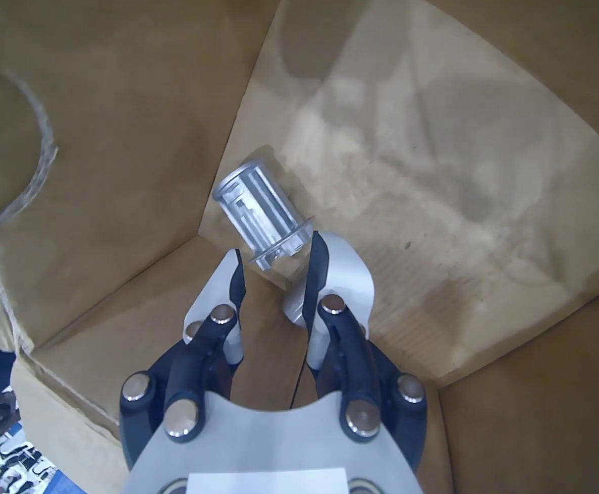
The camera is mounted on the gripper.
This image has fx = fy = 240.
1. In terms of depth, which comes first from the camera: the spot at pixel (383, 31) or the spot at pixel (294, 263)? Tell me briefly.
The spot at pixel (383, 31), it seems.
2. In terms of depth, which comes first from the camera: the spot at pixel (432, 272) or the spot at pixel (137, 255)? Tell me briefly.
The spot at pixel (137, 255), it seems.
3. In terms of depth, which comes first from the camera: the spot at pixel (230, 447) or the spot at pixel (438, 392)? Tell me briefly.
The spot at pixel (230, 447), it seems.
4. what's the real distance the spot at pixel (438, 392) to the spot at pixel (383, 31)
Answer in centimetres. Tell me briefly.
Estimated: 30.1 centimetres.
5. How far off is the spot at pixel (294, 263) from the spot at pixel (432, 272) in centimetres? Tell me briefly.
Around 11.0 centimetres, point to point.
6. Estimate the camera's range to the spot at pixel (211, 188). Answer in centimetres. Tell me briefly.
I'd estimate 20.6 centimetres.
7. need distance the spot at pixel (137, 255) to the spot at pixel (230, 447)
Answer in centimetres. Tell me briefly.
14.8 centimetres
